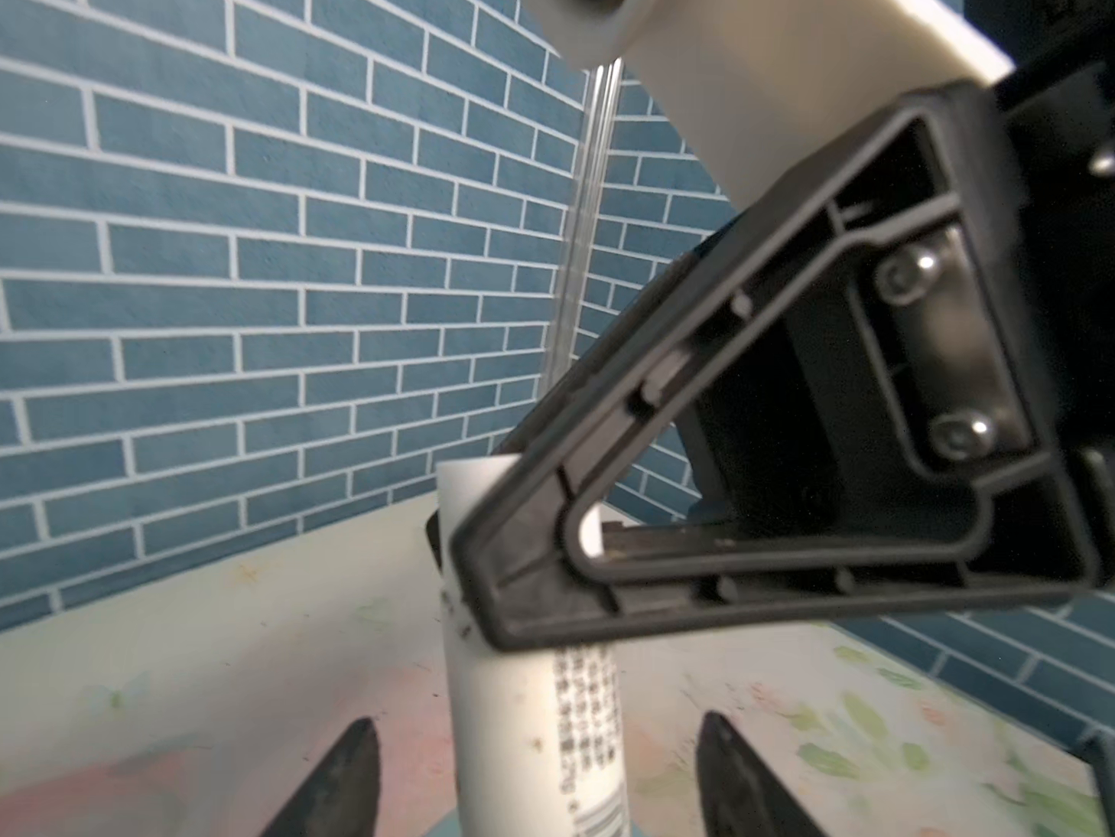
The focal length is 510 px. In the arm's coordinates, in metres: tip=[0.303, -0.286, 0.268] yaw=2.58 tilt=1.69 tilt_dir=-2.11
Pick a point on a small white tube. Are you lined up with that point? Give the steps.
Small white tube: at (535, 705)
Spot straight below the gripper: (529, 738)
Offset right in the picture ≈ -0.003 m
Offset up in the picture ≈ -0.015 m (measured parallel to the ground, though from here the point appears above the landing spot)
Picture right, in the arm's axes = (cos(yaw), sin(yaw)) = (cos(2.58), sin(2.58)) = (-0.846, 0.533)
Picture up, in the arm's axes = (-sin(yaw), cos(yaw)) = (-0.533, -0.846)
Move = offset right · picture right + offset up · picture up = -0.003 · (-0.846, 0.533) + (-0.015) · (-0.533, -0.846) = (0.011, 0.011) m
New position = tip + move = (0.303, -0.286) + (0.011, 0.011) = (0.314, -0.275) m
Length of the move = √(0.011² + 0.011²) = 0.016 m
Lined up (within 0.02 m)? 0.016 < 0.02, so yes
